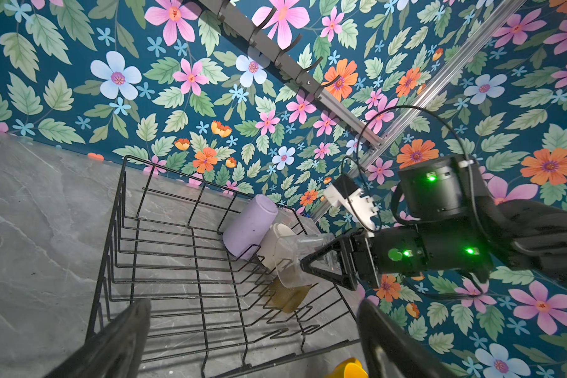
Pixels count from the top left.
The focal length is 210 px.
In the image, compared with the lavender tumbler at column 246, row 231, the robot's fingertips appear lower.
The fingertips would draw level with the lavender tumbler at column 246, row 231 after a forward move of 31.5 cm.
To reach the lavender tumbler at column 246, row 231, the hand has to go left.
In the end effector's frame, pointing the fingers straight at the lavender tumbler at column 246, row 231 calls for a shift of 1.3 cm left and 19.3 cm down.
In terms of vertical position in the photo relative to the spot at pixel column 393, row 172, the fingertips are further down.
